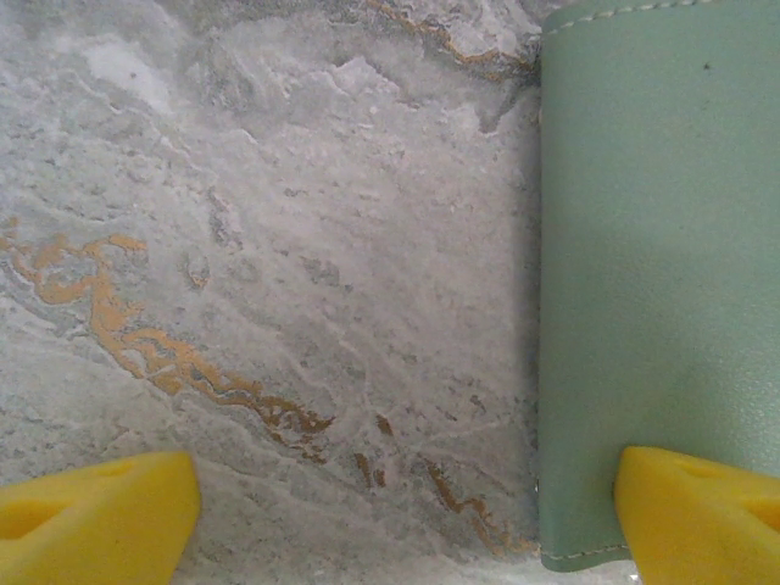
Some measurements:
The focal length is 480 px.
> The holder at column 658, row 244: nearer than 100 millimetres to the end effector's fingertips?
Yes.
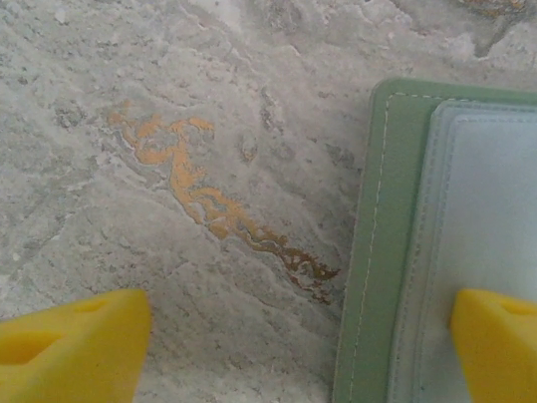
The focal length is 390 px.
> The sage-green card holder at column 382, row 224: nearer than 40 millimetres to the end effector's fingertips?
Yes.
